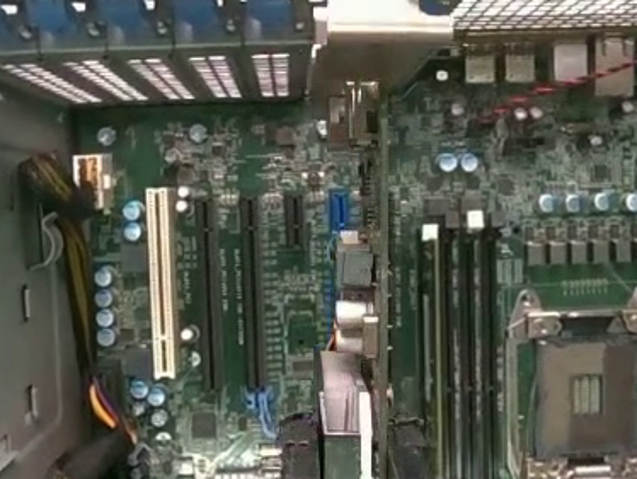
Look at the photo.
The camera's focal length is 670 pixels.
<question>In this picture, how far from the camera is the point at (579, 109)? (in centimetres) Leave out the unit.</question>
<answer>32</answer>
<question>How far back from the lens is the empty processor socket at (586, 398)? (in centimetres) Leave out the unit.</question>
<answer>32</answer>
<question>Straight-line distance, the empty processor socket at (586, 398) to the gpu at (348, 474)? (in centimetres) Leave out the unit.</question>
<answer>23</answer>
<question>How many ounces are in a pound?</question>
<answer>There are 16 ounces in a pound.</answer>
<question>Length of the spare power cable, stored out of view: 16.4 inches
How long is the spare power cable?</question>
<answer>The spare power cable is 16.4 inches long.</answer>
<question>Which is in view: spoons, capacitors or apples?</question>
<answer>Capacitors</answer>
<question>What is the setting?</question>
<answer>Inside an open computer case</answer>
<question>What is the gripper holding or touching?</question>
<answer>An expansion card, seen edge-on</answer>
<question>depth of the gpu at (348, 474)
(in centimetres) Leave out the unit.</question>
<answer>13</answer>
